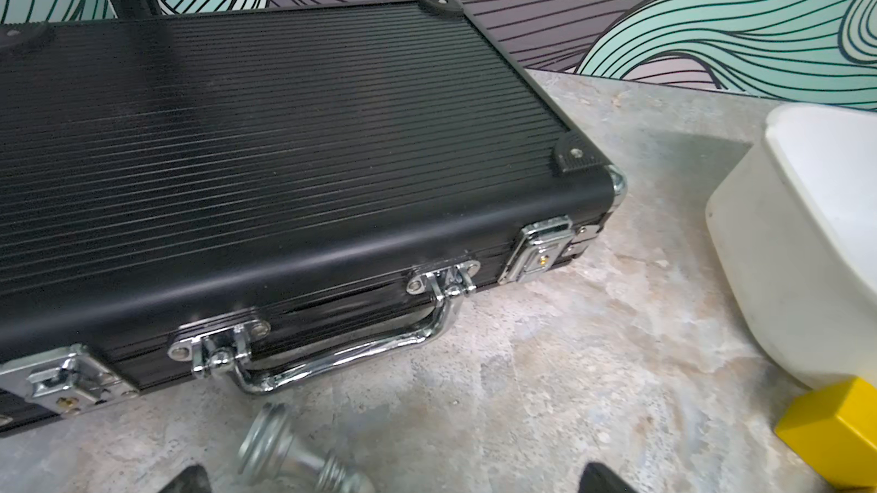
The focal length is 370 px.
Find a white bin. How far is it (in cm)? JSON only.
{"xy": [819, 206], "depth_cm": 17.1}
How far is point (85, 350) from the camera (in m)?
0.12
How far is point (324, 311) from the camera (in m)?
0.15
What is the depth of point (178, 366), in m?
0.15
